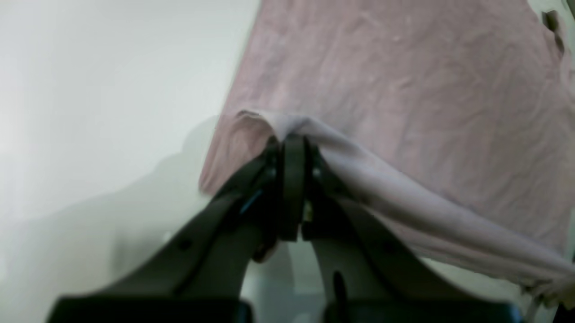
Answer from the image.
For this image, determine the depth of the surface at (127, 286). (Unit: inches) 2.0
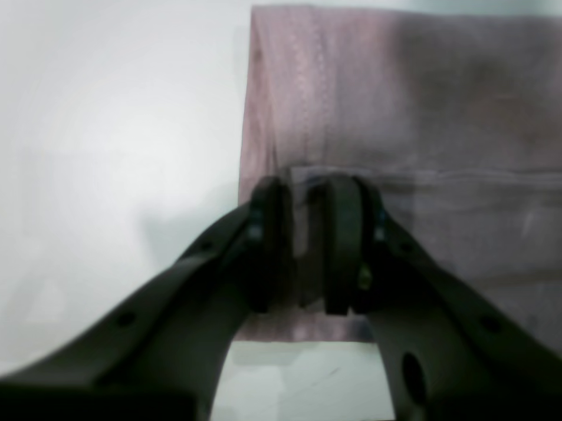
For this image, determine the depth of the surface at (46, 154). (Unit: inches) 5.5
